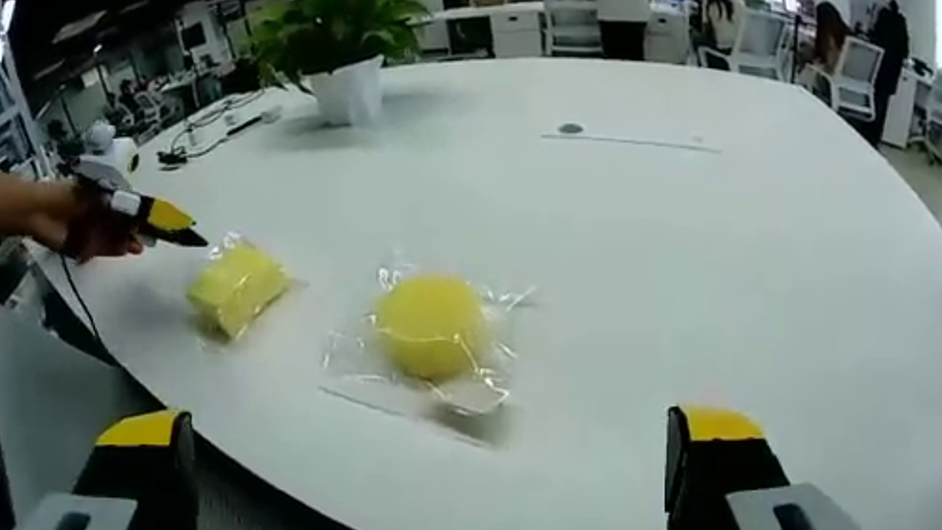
Operator: distance from camera to the yellow silicone block @ (240,283)? Tell me briefly.
Robot: Maybe 35.3 cm.
Operator: From this photo, how wide is the round yellow sample? Tell me briefly.
Robot: Best guess: 7.3 cm.
Operator: When you look at this picture and think about how far things are from the camera, which would you say is nearer, the potted plant or the round yellow sample? Tell me briefly.
Robot: It looks like the round yellow sample is nearer.
